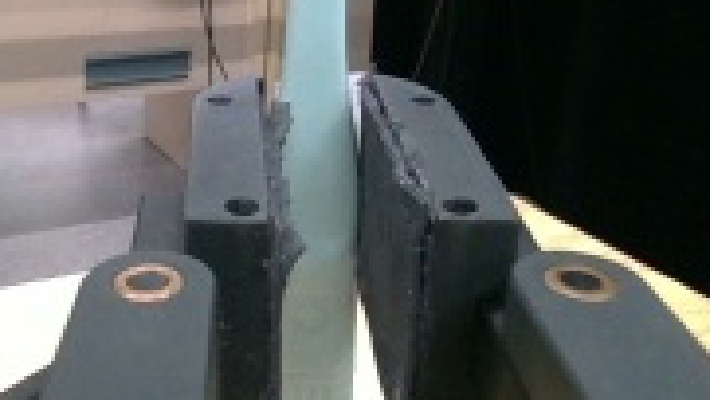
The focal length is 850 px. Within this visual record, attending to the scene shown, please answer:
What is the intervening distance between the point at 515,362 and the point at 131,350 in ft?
0.108

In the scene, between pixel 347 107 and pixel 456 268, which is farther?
pixel 347 107

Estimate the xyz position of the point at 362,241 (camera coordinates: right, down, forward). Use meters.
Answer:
(0.001, 0.005, 0.101)

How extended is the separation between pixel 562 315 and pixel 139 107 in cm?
263.7

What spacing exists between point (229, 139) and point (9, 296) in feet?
1.329

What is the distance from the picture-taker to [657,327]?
7.2cm

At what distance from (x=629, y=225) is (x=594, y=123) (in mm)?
186

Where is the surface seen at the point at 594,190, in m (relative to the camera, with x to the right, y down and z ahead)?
(0.419, -0.023, 1.607)

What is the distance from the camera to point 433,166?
87mm

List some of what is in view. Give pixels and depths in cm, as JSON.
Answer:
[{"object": "pale green plastic toothbrush", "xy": [319, 25], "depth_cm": 9.7}]

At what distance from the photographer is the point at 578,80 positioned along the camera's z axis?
1594mm

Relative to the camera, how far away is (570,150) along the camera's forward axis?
5.392 feet

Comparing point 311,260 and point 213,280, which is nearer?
point 213,280

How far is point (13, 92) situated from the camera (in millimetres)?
1517

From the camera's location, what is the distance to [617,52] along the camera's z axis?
4.941ft

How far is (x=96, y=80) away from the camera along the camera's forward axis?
1.599m

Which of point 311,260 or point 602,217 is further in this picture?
point 602,217

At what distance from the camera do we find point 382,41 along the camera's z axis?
1.568m
